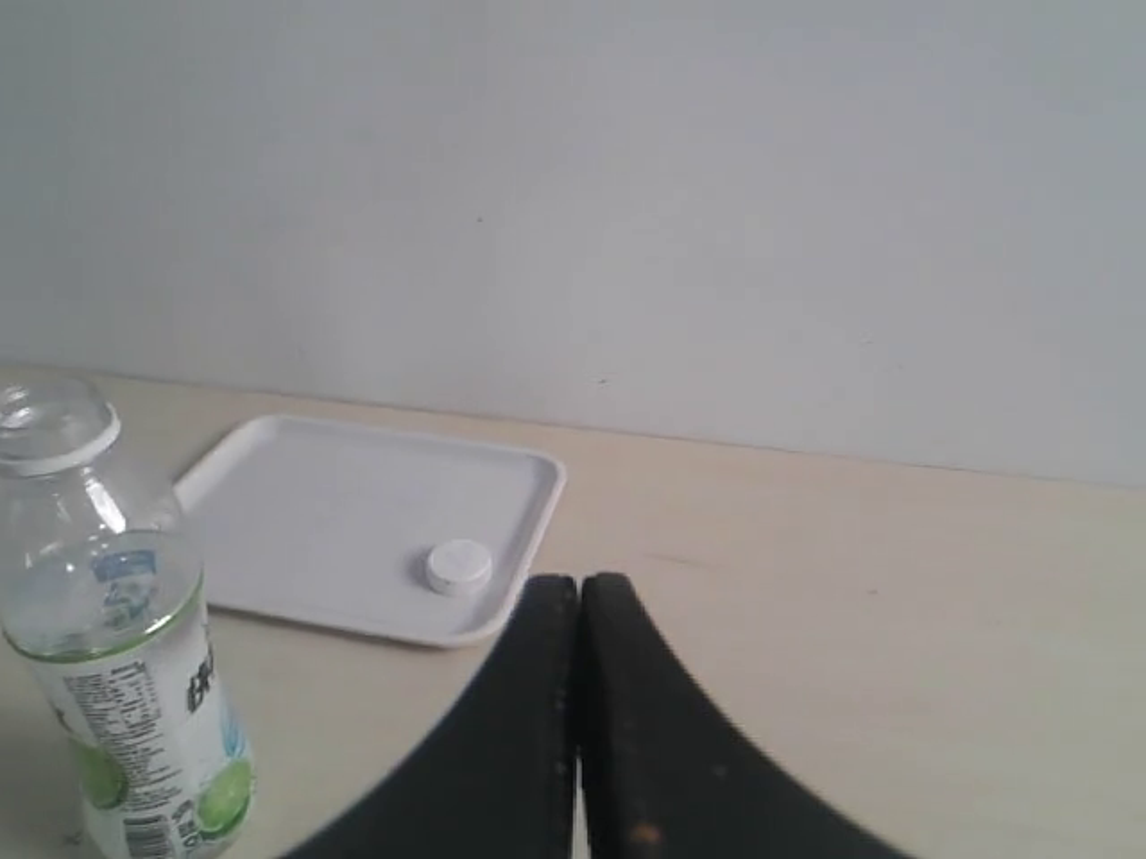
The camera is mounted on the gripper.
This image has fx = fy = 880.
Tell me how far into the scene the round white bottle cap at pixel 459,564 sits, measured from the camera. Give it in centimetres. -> Approx. 54.3 centimetres
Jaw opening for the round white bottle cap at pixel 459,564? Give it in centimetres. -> Approx. 3.9 centimetres
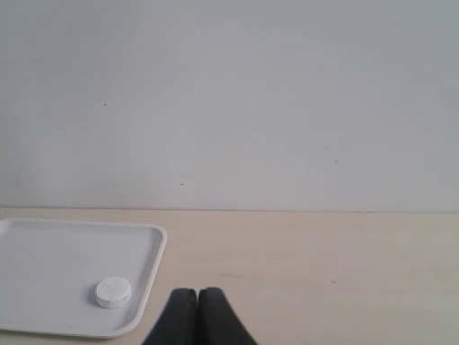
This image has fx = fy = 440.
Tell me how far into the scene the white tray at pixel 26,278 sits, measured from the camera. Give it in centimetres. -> Approx. 55.0 centimetres
